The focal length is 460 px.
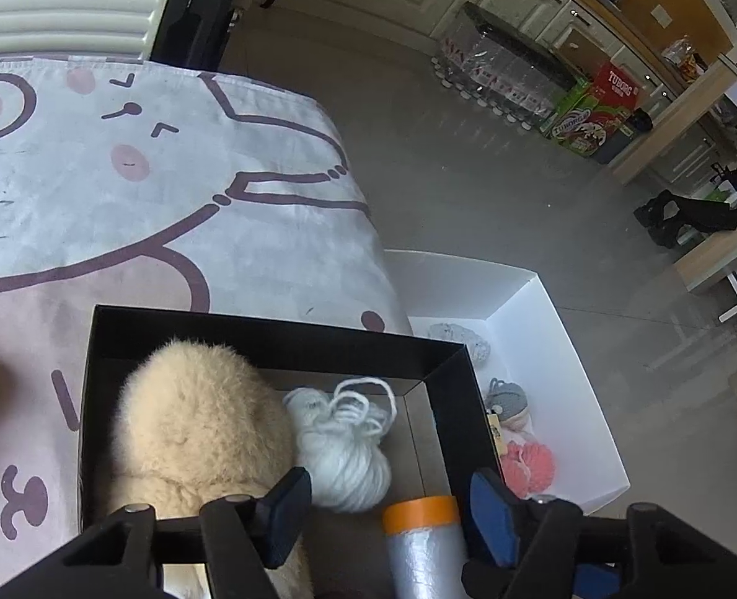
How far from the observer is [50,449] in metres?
0.183

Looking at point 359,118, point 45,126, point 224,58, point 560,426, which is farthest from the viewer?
point 359,118

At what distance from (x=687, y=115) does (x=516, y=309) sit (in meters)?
1.482

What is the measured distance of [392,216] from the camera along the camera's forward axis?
73.4 cm

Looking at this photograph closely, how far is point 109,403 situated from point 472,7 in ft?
4.677

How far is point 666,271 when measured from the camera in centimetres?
134.2

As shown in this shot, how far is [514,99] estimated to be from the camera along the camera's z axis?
1.271 meters

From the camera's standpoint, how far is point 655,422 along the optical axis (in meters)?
0.774

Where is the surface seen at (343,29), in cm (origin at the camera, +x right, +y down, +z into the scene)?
(-8.4, -81.7, 121.9)

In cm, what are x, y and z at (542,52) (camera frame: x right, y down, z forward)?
(51.0, -77.9, 120.3)

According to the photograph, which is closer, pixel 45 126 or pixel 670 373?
pixel 45 126

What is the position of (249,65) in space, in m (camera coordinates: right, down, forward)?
(-0.245, -0.490, 0.848)

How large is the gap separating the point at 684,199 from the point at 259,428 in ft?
5.769

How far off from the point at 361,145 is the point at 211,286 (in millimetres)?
613

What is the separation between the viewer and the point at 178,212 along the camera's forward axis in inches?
12.16

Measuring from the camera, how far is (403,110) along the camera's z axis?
1.016 meters

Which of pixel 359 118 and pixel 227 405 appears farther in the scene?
pixel 359 118

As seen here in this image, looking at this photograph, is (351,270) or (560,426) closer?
(351,270)

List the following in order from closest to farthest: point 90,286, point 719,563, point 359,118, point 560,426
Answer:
point 719,563, point 90,286, point 560,426, point 359,118

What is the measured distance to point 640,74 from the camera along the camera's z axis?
1510mm

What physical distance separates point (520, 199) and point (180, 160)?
84.8 centimetres

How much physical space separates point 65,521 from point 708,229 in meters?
1.781

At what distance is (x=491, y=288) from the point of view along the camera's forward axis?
60.5 centimetres
